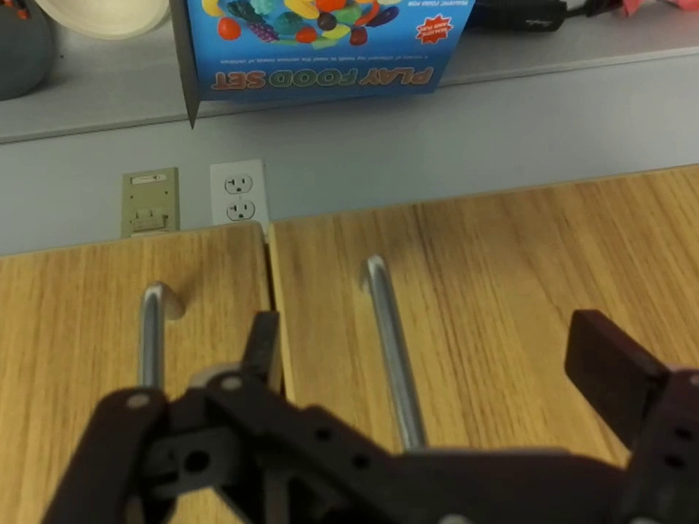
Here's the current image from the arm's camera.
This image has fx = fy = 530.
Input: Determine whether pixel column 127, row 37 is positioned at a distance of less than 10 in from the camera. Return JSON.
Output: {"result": false}
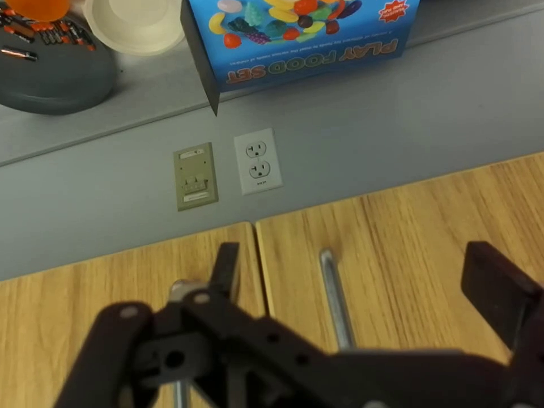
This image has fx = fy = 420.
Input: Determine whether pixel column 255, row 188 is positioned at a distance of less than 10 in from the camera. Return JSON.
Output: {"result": false}
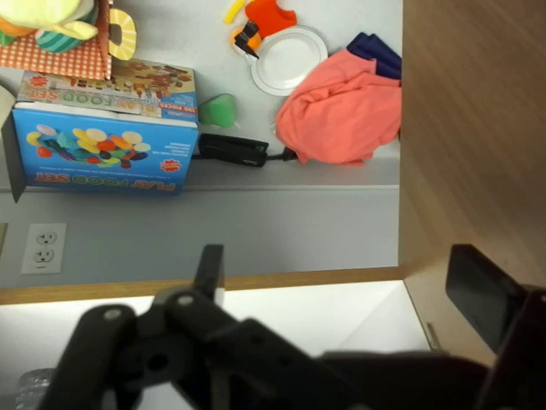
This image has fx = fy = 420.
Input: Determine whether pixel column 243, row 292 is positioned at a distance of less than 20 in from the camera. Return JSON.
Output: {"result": true}
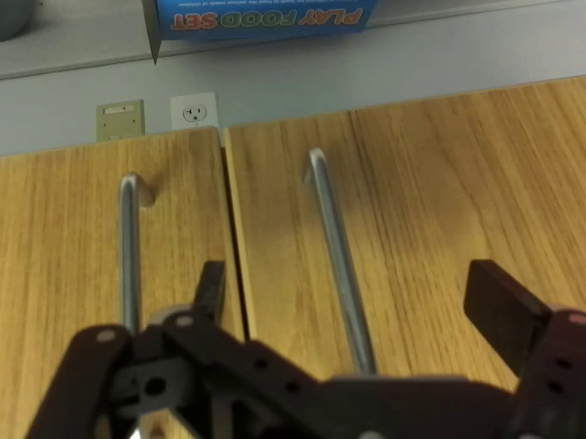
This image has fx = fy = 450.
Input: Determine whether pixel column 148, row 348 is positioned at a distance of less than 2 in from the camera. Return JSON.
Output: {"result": false}
